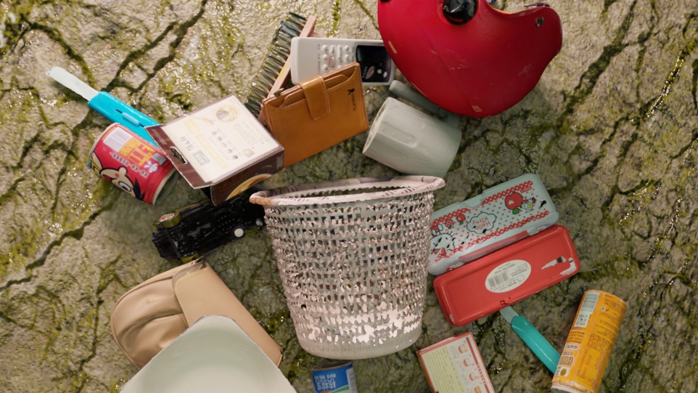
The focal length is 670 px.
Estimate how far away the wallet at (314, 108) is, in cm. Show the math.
Opposite edges: (259, 119), (359, 73)
Physical size parallel to the image plane ≈ 13.8 cm
Size in pixels = √((359 - 259)² + (119 - 73)²) = 110 px
Depth = focal length × physical size / size in pixels = 670 × 13.8 / 110 = 84.1 cm
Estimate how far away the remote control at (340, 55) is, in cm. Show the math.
Opposite edges: (291, 63), (394, 64)
Physical size parallel to the image plane ≈ 13.1 cm
Size in pixels = √((394 - 291)² + (64 - 63)²) = 103 px
Depth = focal length × physical size / size in pixels = 670 × 13.1 / 103 = 85.2 cm
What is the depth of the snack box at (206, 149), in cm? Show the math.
Opposite edges: (146, 129), (283, 167)
Physical size parallel to the image plane ≈ 17.2 cm
Size in pixels = √((283 - 146)² + (167 - 129)²) = 142 px
Depth = focal length × physical size / size in pixels = 670 × 17.2 / 142 = 81.2 cm
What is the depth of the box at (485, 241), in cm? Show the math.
Opposite edges: (434, 285), (565, 228)
Physical size parallel to the image plane ≈ 19.2 cm
Size in pixels = √((565 - 434)² + (285 - 228)²) = 143 px
Depth = focal length × physical size / size in pixels = 670 × 19.2 / 143 = 90.0 cm
